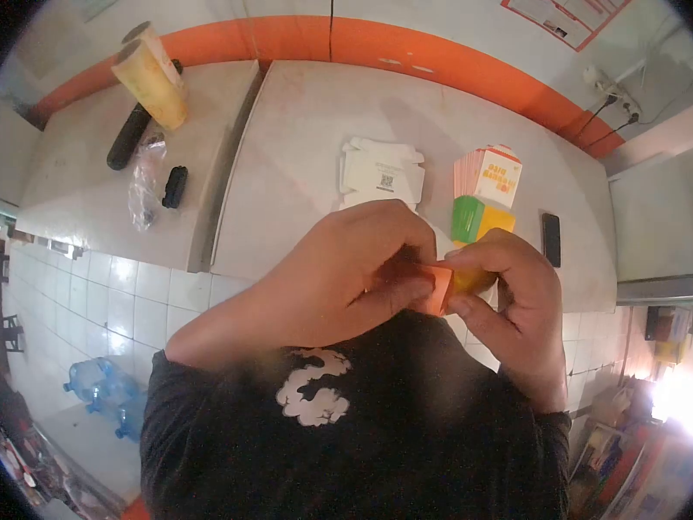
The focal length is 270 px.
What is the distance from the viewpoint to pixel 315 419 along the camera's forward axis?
6.92 inches

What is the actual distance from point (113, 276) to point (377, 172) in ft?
6.396

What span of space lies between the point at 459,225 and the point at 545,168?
469 mm

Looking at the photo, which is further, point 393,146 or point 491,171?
point 393,146

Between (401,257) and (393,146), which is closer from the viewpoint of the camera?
(401,257)

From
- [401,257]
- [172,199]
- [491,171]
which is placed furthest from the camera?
[172,199]

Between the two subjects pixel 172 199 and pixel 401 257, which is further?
pixel 172 199

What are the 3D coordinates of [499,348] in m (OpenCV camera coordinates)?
(0.117, 0.068, 0.170)

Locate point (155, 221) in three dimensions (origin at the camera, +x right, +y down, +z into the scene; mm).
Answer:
(-492, -100, 546)

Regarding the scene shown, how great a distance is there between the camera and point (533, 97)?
66.7cm

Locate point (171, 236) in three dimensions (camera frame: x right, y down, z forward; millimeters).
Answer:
(-449, -60, 569)

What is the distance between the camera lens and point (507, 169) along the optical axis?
490mm

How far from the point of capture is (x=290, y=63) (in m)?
0.666

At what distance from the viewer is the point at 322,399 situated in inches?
7.57

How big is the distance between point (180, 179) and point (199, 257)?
211mm

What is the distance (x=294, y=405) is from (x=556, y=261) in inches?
33.23

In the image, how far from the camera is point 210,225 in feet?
2.064

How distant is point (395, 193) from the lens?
597 millimetres

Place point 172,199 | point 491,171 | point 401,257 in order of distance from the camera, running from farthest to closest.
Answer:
1. point 172,199
2. point 491,171
3. point 401,257

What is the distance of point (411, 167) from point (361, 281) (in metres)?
0.523

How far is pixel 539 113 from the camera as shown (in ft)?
2.207

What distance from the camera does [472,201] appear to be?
1.732 ft

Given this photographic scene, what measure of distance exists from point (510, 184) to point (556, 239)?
334 mm
